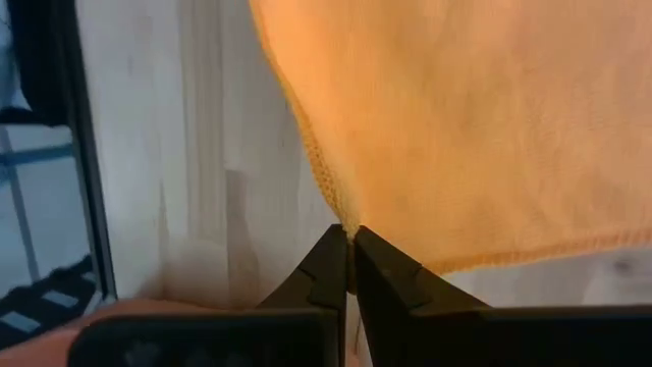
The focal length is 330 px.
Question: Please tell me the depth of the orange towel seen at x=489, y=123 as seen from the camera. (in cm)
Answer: 13.1 centimeters

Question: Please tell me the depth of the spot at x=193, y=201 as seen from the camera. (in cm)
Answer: 19.6 centimeters

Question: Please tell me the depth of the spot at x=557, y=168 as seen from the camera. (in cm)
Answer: 12.8 centimeters

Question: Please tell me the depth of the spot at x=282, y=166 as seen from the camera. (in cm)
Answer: 17.1 centimeters

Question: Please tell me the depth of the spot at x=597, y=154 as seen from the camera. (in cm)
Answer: 12.4 centimeters

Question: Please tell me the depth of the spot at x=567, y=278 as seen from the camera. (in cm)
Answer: 13.8 centimeters

